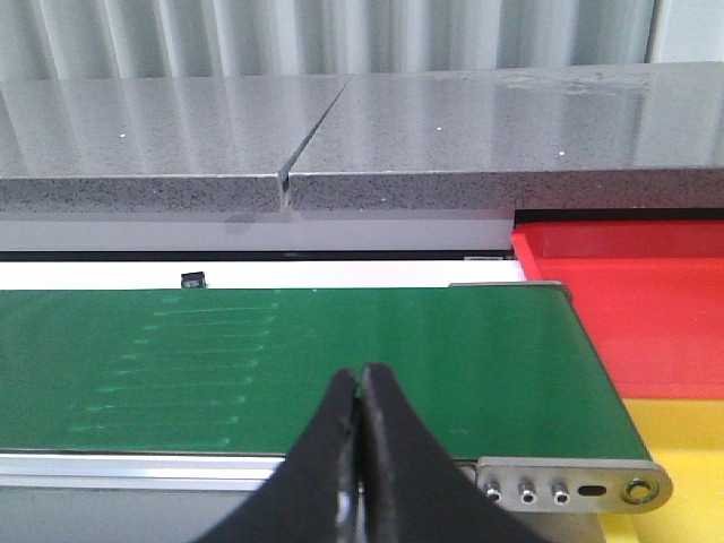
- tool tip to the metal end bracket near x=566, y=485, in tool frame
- Right: 8.4 cm; down: 10.2 cm; forward: 9.1 cm
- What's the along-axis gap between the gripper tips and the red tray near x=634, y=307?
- About 32.6 cm
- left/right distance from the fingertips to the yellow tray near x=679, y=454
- Right: 18.0 cm
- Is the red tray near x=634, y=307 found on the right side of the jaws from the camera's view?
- Yes
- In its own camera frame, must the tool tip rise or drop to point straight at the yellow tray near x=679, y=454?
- Down
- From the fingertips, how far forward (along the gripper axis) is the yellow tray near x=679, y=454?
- About 16.7 cm
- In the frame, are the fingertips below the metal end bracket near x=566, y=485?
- No
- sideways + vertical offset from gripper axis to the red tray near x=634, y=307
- Right: 22.3 cm; down: 13.0 cm
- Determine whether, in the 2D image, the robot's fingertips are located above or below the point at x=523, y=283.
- Below
